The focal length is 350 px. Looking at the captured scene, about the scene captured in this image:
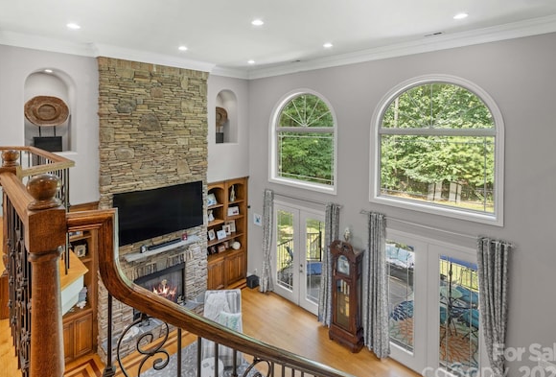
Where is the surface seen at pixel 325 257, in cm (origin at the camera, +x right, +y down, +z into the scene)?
(85, 124, 627)

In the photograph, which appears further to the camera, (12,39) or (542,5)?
(12,39)

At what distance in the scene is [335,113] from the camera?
5926 millimetres

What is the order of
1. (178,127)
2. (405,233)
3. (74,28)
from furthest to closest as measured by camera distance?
(178,127), (405,233), (74,28)

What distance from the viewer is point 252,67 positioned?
6.96 m

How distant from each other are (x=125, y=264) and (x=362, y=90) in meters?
4.74

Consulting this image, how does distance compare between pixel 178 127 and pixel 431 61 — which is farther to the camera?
pixel 178 127

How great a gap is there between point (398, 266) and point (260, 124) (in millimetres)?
3956

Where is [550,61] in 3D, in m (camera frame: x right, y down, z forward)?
(2.96, -1.37, 3.77)

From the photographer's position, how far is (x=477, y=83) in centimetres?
433

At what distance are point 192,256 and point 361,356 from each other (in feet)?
11.4

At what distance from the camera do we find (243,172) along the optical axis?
7.68 meters

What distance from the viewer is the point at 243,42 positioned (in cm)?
488

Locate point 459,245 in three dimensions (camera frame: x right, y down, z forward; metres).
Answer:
(2.41, 0.75, 4.59)

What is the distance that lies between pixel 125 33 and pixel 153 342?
483 centimetres

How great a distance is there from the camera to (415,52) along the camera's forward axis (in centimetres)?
481

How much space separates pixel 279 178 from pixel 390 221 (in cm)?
264

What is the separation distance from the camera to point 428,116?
4956 mm

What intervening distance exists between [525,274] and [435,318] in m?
1.38

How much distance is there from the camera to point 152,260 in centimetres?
615

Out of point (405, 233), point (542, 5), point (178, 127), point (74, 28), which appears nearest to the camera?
point (542, 5)

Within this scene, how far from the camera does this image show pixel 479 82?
4311mm

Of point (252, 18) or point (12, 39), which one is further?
point (12, 39)
